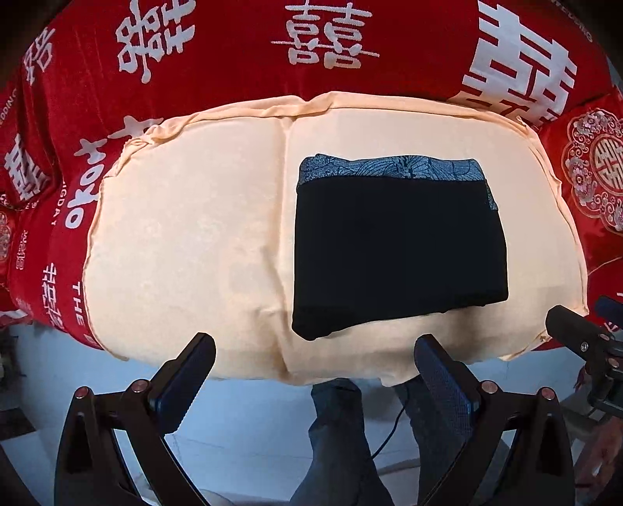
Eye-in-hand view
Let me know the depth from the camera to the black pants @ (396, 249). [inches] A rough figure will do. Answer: Roughly 9 in
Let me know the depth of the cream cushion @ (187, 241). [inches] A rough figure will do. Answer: Roughly 14 in
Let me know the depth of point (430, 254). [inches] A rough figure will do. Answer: Roughly 9 in
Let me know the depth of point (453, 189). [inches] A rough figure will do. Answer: Roughly 10 in
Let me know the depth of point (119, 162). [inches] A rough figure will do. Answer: Roughly 15 in
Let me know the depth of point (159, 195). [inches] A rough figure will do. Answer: Roughly 14 in
